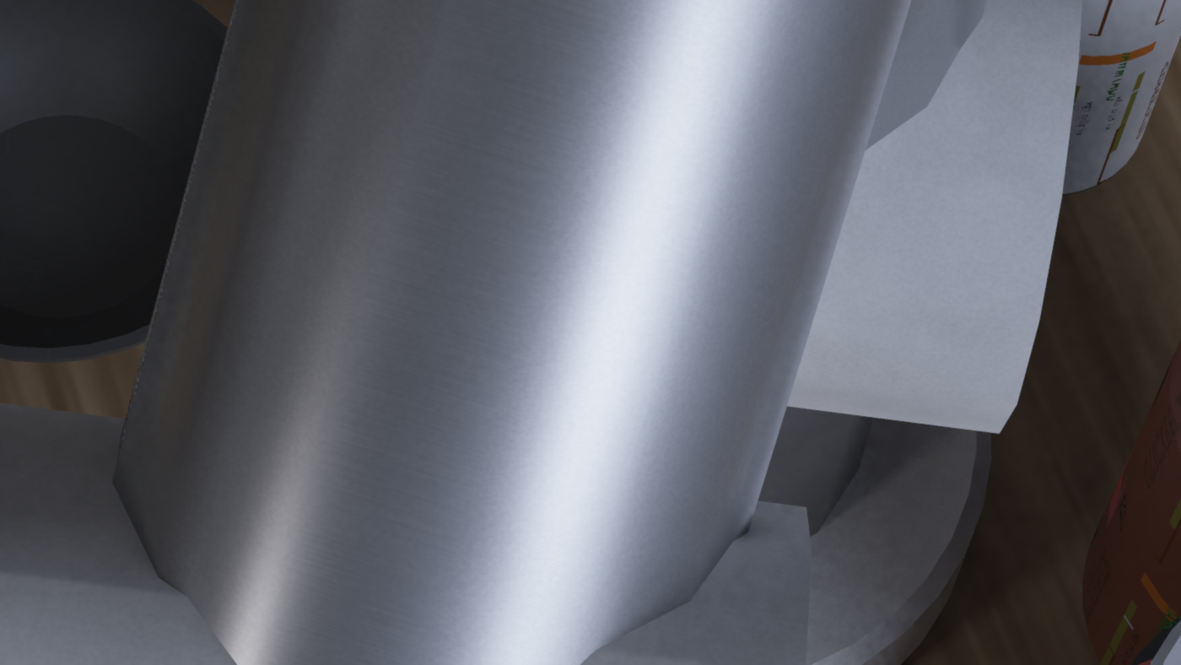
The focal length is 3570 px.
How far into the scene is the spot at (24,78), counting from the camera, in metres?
0.871 m
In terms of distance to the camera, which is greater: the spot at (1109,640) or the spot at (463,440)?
the spot at (1109,640)
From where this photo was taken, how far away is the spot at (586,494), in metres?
0.433 m
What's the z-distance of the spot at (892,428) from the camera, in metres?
0.813 m
